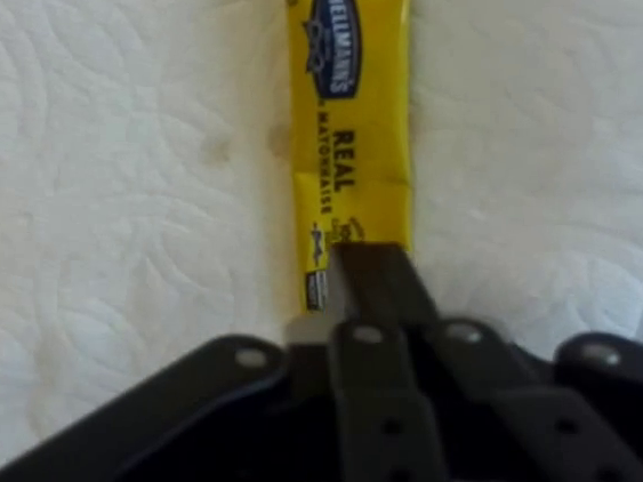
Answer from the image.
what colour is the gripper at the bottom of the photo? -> the gripper is black.
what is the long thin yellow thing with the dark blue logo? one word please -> packet
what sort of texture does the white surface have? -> it has an embossed pattern of swirly, curving lines.
Give me the range from the camera to the yellow snack at [370, 118]. A rough figure will do. Don't use digits. -> eight inches
Along the viewing direction, how far away is the spot at [90, 118]? A rough figure will do. Don't use digits. -> eight inches
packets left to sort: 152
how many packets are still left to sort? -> 152 packets
